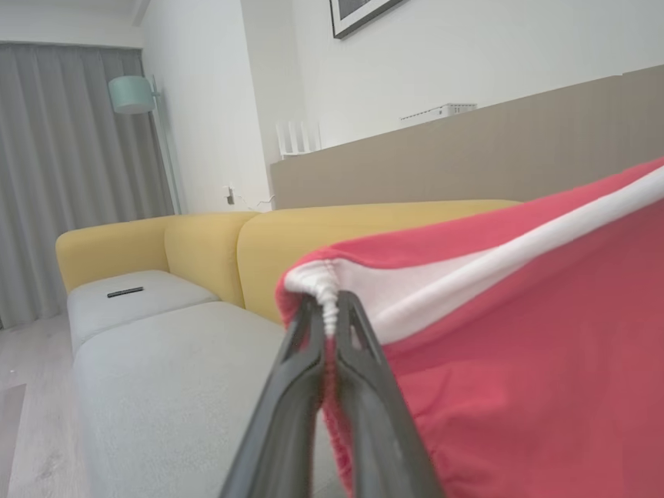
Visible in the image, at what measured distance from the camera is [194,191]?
9.137ft

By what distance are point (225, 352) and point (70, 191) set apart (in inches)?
110.33

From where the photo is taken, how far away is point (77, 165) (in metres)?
2.963

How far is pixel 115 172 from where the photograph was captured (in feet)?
10.259

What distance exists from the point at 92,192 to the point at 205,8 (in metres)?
1.823

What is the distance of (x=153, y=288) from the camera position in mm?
1767

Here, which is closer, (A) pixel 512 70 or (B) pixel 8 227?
(A) pixel 512 70

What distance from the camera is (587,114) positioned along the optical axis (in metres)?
0.739

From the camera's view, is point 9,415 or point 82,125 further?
point 82,125

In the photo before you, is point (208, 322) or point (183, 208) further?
point (183, 208)

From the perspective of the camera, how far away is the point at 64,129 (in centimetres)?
290.3

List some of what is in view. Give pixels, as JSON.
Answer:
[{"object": "red garment", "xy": [589, 377]}]

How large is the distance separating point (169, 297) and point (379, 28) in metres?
1.366

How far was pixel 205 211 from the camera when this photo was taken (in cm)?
266.8

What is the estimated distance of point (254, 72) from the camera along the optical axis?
69.25 inches

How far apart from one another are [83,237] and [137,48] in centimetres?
177.9

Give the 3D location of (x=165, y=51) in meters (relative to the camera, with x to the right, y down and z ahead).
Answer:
(-1.175, -1.388, 2.674)

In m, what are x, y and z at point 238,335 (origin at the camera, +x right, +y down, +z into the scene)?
(-0.264, 0.243, 1.043)
